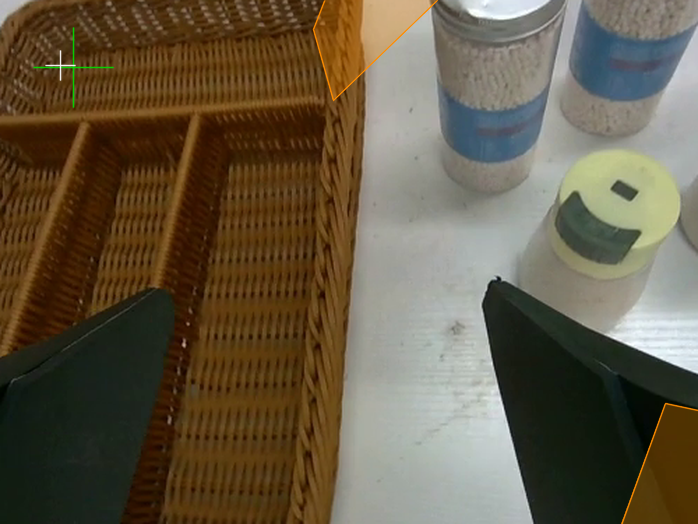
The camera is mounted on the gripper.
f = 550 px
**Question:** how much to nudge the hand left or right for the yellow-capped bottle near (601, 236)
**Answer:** right by 10.8 centimetres

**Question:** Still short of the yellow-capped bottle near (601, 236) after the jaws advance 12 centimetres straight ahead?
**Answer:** no

